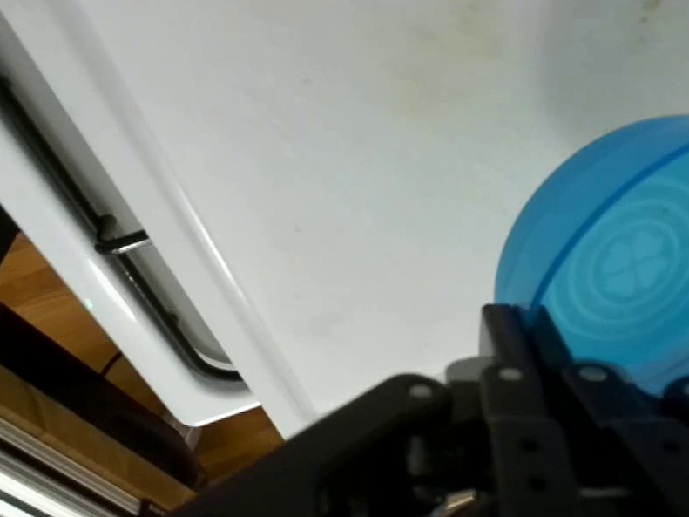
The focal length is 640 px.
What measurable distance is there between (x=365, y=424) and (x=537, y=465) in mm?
31

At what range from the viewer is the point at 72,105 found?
0.213 meters

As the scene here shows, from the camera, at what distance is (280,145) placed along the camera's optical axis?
0.226 m

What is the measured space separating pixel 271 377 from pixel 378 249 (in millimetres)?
80

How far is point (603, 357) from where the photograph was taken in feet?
0.686

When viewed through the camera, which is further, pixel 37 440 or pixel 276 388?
pixel 37 440

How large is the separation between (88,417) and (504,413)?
1.524 feet

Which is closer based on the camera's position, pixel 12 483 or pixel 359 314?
pixel 359 314

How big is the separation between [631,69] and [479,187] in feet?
0.221

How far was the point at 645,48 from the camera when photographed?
0.218 meters

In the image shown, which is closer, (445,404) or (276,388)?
(445,404)

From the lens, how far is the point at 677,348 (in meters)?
0.208

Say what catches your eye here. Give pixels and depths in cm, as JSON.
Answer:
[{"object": "bowl", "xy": [640, 250], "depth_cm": 19.6}]

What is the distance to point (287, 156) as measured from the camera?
0.750 ft

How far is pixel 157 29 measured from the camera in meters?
0.202

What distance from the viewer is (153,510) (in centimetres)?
50.4

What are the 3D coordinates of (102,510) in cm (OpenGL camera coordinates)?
(-17.5, -18.4, -47.6)

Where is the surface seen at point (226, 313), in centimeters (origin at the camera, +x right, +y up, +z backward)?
(-4.8, -2.3, -26.5)
